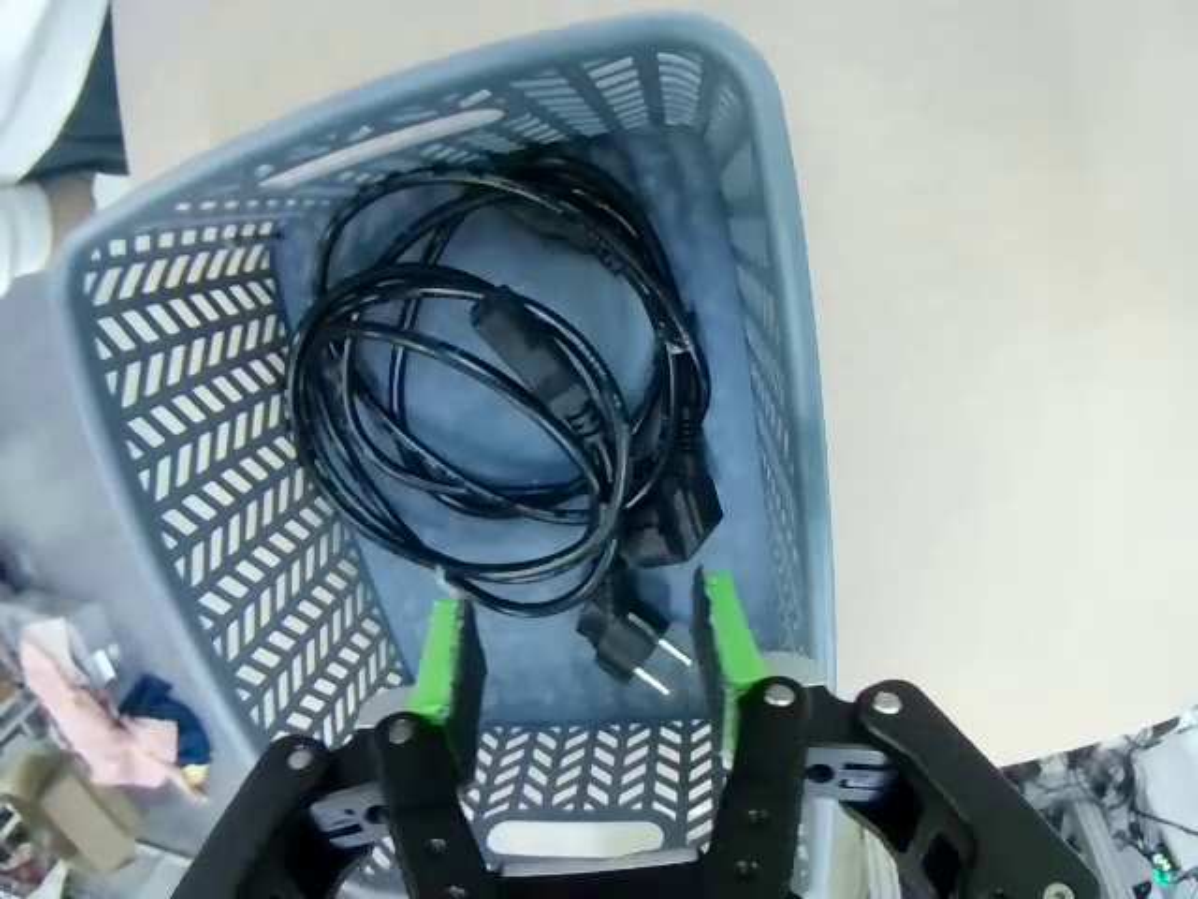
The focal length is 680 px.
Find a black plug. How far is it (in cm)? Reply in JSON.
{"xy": [622, 626], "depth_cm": 31.1}
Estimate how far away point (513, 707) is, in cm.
36.1
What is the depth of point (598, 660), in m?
0.327
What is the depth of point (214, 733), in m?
1.836
